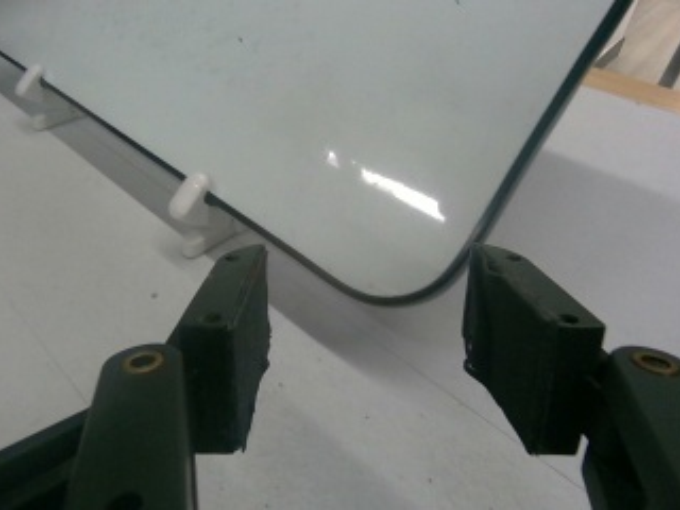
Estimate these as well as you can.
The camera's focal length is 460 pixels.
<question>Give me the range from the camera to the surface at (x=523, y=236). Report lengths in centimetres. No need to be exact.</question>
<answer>Roughly 24 centimetres.</answer>
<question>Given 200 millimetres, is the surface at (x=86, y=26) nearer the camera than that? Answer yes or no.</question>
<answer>no</answer>
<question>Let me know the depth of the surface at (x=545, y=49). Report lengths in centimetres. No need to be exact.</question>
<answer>Around 15 centimetres.</answer>
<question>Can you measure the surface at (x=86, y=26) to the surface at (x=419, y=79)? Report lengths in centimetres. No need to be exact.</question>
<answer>I get 22 centimetres.</answer>
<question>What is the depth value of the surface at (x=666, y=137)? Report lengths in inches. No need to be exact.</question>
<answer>The depth is 12 inches.</answer>
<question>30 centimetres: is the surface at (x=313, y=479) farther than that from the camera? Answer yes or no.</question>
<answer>no</answer>
